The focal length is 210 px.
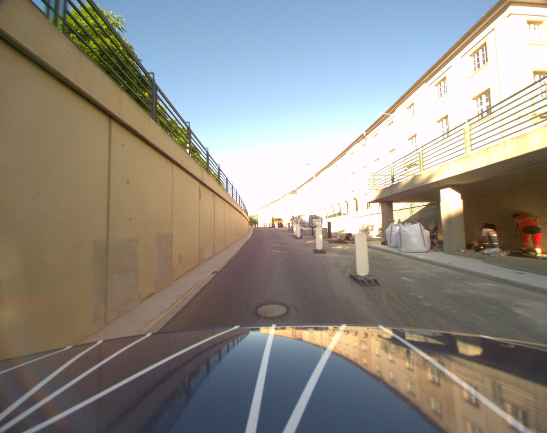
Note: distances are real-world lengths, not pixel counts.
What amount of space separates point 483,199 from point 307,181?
53.0m

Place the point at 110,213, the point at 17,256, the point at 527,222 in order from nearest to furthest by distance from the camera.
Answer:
the point at 17,256, the point at 110,213, the point at 527,222

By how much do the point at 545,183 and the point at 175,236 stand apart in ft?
39.2

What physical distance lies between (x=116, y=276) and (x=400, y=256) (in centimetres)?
941

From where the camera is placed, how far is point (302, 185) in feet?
220

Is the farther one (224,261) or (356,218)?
(356,218)

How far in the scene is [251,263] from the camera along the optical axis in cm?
837

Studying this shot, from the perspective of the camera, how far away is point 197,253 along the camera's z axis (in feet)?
22.4

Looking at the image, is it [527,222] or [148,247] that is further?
[527,222]

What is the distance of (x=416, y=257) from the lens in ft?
27.1

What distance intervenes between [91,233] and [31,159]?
1.07 metres

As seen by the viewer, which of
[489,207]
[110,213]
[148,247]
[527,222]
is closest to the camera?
[110,213]

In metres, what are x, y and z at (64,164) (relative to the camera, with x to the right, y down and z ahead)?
(-2.51, -0.62, 2.51)

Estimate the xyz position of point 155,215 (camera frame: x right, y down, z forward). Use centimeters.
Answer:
(-250, -2, 440)

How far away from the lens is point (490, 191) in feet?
27.8

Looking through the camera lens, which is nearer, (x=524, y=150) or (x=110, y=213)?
(x=110, y=213)

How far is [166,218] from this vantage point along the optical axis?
15.9 ft

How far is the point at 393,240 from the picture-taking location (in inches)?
386

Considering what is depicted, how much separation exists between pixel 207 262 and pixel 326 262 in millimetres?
4667

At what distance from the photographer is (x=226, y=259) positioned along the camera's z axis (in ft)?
28.9

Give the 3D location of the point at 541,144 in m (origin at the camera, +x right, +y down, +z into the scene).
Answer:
(5.92, -1.59, 4.62)

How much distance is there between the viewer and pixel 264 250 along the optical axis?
11.6 m

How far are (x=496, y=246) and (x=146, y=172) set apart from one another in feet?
40.1
